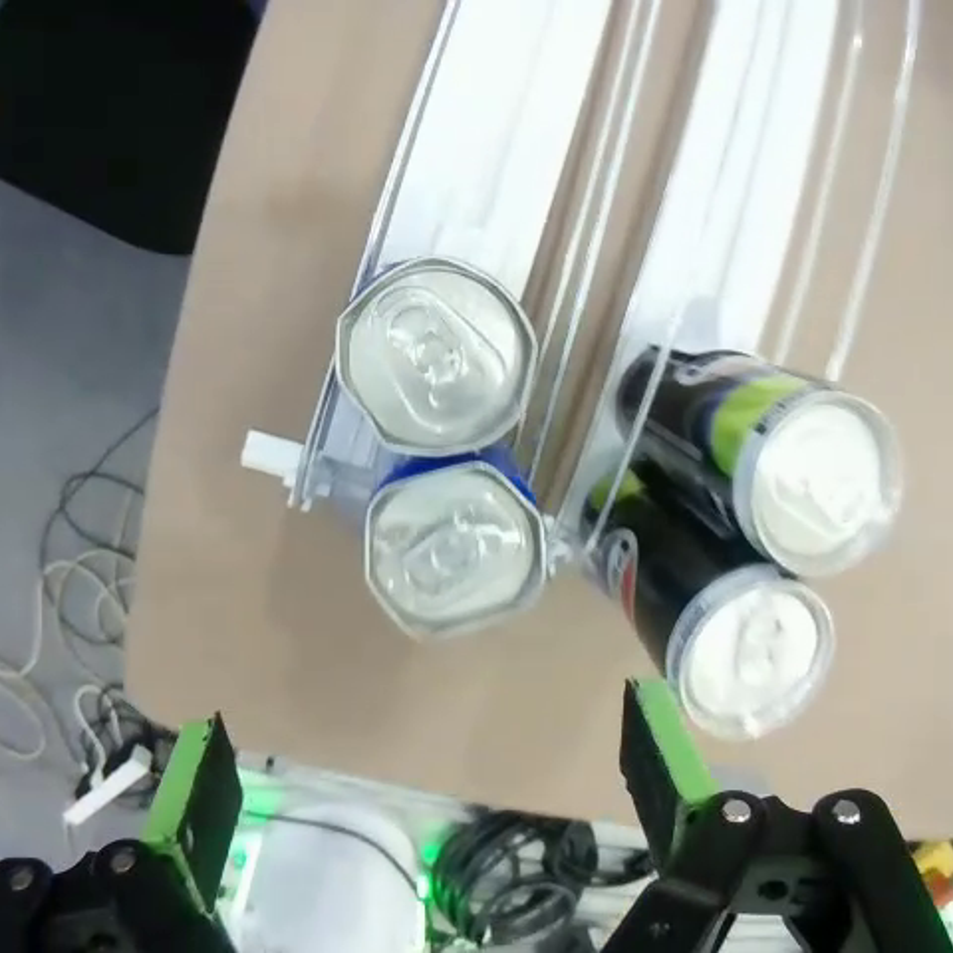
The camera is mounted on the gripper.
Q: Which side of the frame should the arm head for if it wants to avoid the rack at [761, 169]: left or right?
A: left
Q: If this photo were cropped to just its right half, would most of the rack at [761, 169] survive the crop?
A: yes
